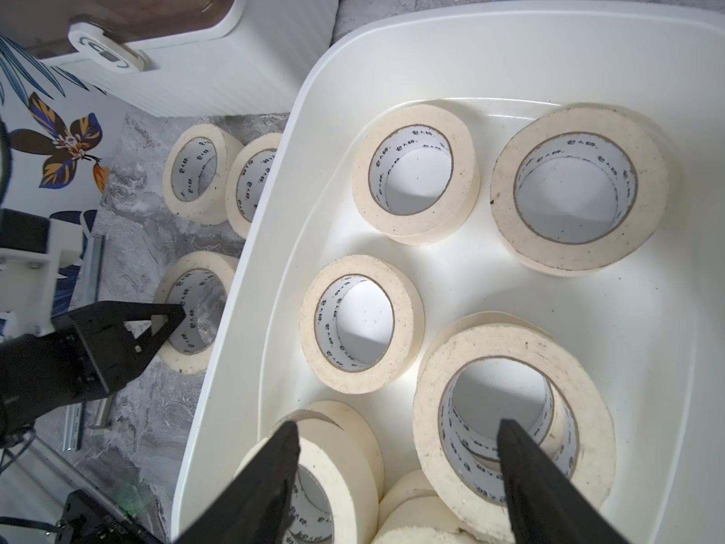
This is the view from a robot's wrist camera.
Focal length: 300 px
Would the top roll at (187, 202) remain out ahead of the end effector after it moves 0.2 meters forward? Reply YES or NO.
YES
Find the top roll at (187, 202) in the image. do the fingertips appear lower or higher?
lower
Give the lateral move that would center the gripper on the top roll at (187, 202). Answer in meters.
0.267 meters to the left
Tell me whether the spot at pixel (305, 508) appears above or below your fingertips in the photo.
below
